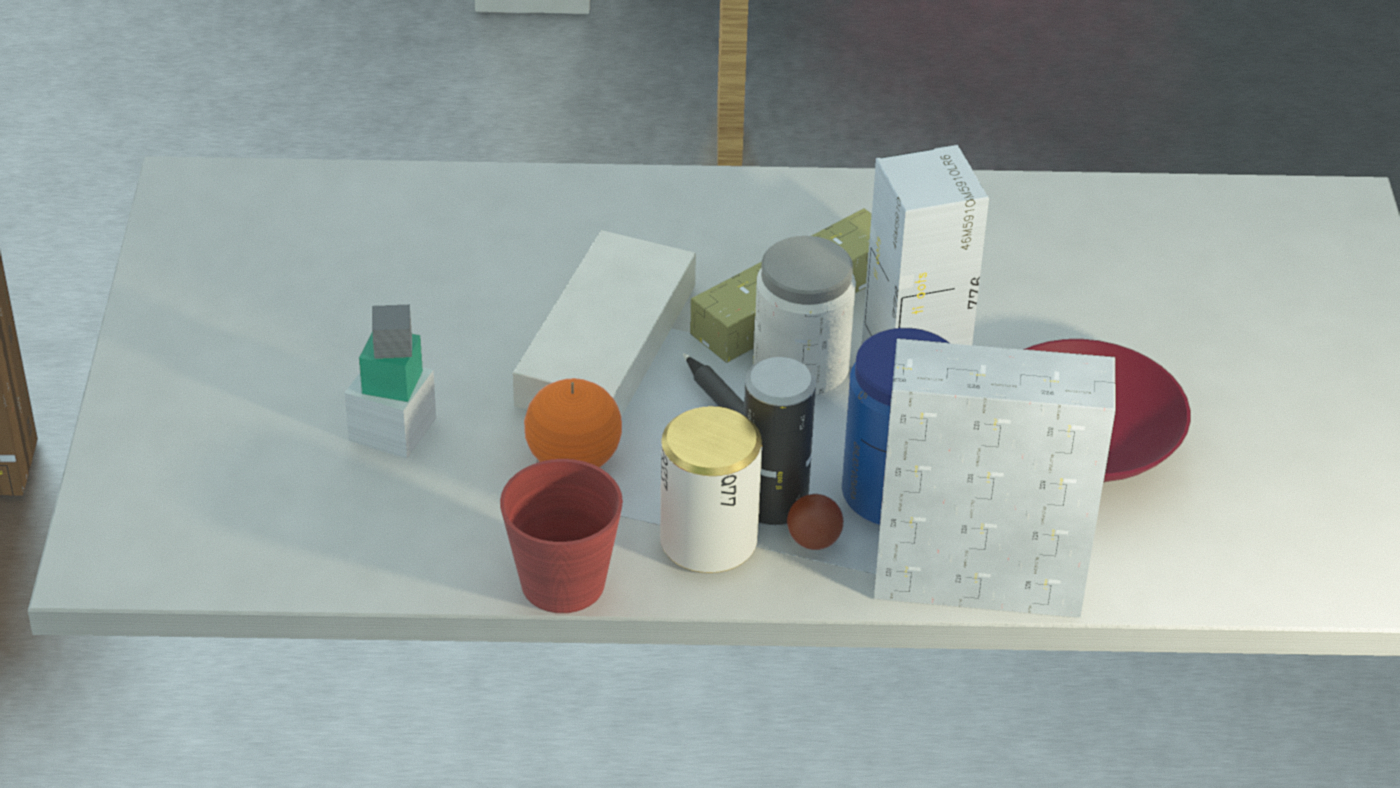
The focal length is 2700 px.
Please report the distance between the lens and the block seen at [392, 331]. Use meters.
around 2.07 m
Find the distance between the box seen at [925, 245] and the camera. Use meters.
around 2.08 m
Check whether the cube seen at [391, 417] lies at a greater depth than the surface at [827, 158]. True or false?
false
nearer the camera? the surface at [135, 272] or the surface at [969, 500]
the surface at [969, 500]
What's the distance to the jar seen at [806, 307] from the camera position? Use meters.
around 2.13 m
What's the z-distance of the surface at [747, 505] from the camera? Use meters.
around 2.01 m
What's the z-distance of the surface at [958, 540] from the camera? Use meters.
around 1.98 m
